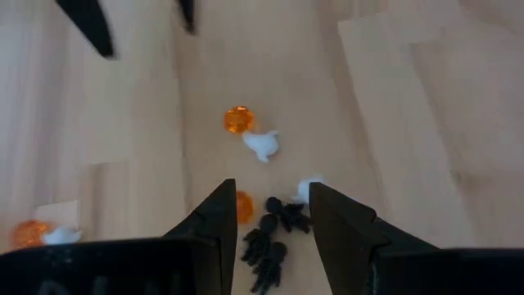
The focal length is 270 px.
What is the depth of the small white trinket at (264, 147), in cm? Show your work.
Actual size: about 2.1 cm
Opposite edges: (248, 147), (277, 147)
Size in pixels = 277 - 248 = 29 px
Depth = focal length * actual size / size in pixels = 270 * 2.1 / 29 = 19.6 cm
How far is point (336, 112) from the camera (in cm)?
19.5
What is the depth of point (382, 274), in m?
0.060
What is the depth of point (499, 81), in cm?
18.1
